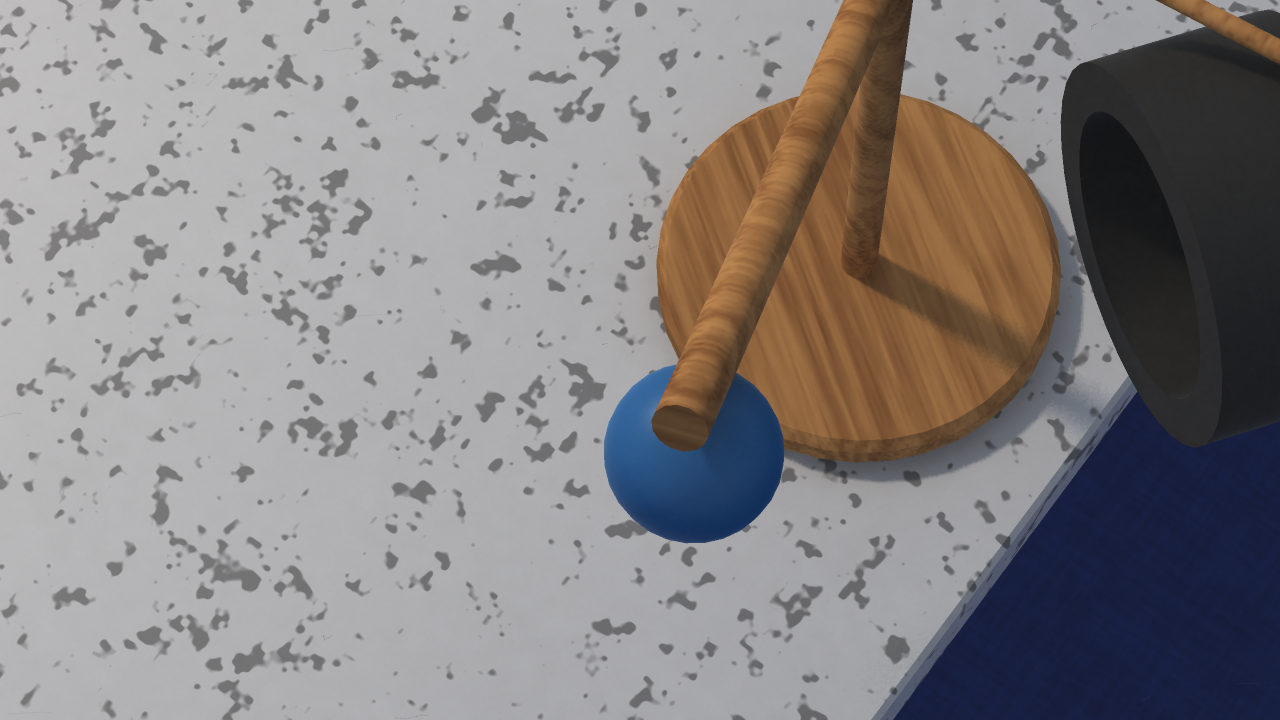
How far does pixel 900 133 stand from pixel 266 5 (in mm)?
224

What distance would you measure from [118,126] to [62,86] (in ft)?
0.084

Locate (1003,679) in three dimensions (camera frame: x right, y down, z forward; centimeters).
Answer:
(19.4, 17.1, 153.0)

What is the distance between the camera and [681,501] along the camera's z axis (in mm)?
614

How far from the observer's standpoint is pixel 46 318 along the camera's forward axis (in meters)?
0.941

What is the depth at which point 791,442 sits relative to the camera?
2.981 feet

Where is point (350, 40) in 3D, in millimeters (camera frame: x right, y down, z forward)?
(-99, -110, 982)

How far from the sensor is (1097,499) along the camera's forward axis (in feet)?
5.154

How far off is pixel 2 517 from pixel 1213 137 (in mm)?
424

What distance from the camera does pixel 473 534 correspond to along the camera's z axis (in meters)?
0.908

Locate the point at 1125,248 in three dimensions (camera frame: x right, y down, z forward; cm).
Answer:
(12.9, -3.0, 76.3)

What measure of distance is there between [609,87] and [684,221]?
0.213 ft

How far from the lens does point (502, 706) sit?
2.904 ft

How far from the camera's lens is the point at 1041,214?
935mm

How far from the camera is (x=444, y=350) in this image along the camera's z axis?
93.4 centimetres

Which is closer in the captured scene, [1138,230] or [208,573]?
[1138,230]

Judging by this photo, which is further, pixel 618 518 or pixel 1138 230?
pixel 618 518

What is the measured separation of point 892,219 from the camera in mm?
935

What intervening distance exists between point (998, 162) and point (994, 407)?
8.7 cm

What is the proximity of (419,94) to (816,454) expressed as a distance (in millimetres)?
188

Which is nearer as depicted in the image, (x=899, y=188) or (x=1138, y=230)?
(x=1138, y=230)
